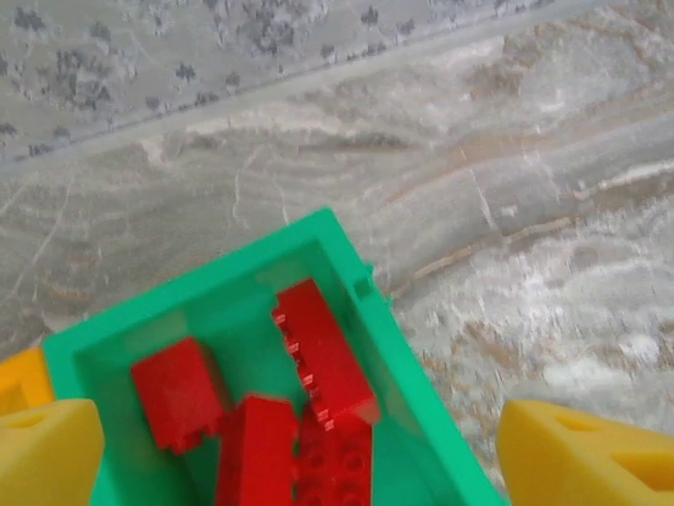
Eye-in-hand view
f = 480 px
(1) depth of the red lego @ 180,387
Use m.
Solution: Around 0.209 m.
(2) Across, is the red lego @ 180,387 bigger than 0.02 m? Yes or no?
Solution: Yes
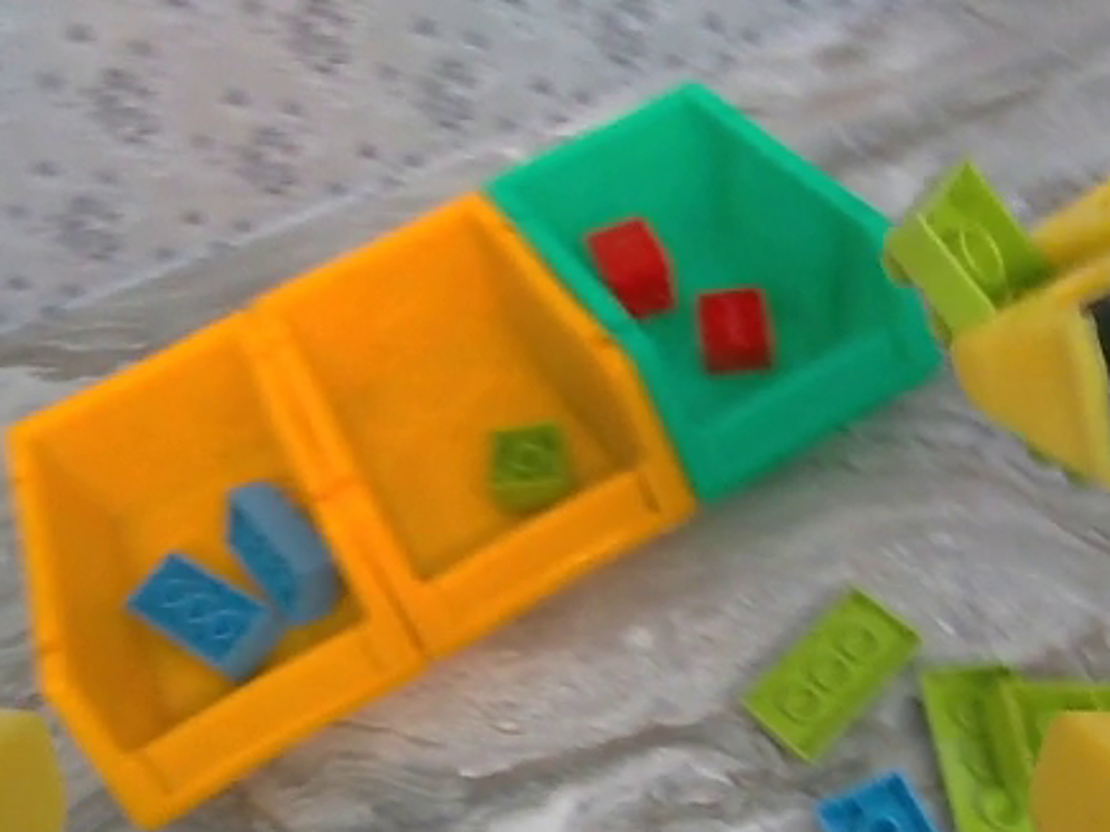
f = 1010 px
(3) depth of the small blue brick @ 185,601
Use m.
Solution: Around 0.427 m.
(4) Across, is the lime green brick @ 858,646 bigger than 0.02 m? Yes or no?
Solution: Yes
